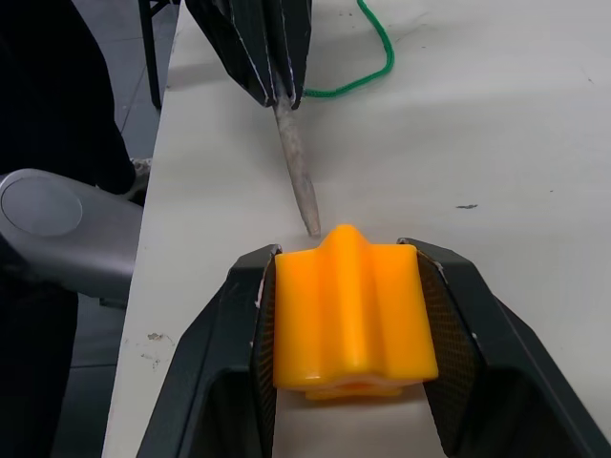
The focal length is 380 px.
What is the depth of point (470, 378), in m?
0.061
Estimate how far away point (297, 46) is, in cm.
9.8
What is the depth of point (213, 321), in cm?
6.5
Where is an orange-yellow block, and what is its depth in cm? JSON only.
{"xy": [353, 331], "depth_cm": 6.9}
